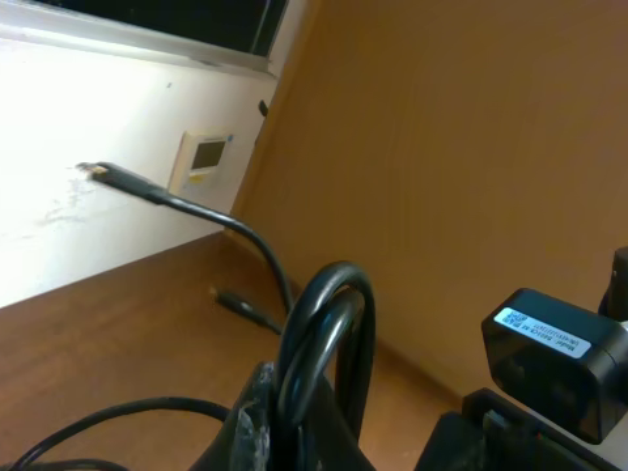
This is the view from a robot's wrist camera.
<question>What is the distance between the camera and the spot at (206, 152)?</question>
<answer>766 millimetres</answer>
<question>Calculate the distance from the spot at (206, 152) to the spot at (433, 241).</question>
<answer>454 millimetres</answer>
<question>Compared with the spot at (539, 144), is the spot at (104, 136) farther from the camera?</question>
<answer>no</answer>
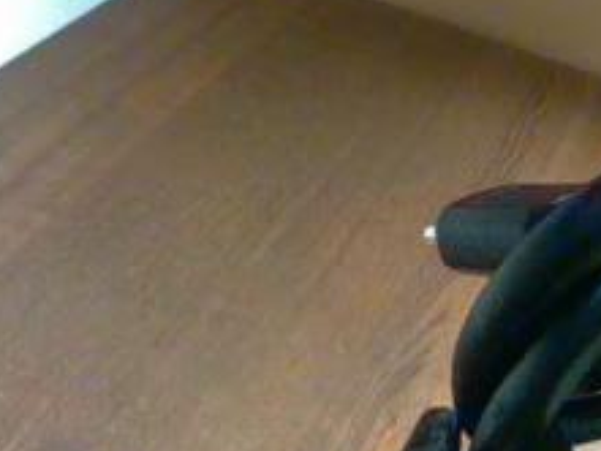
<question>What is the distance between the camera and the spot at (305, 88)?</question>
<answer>806 millimetres</answer>
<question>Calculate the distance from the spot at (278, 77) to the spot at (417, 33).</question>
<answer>168 millimetres</answer>
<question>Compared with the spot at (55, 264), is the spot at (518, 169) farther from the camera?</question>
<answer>yes</answer>
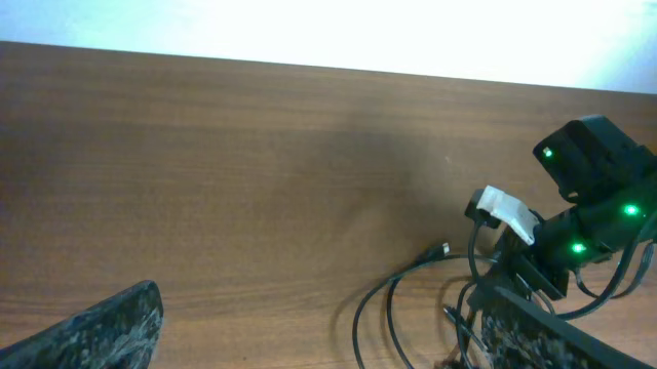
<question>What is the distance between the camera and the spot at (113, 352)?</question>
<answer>74 millimetres</answer>
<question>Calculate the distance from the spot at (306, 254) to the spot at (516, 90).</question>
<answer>570 millimetres</answer>
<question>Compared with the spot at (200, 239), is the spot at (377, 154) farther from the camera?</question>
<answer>yes</answer>
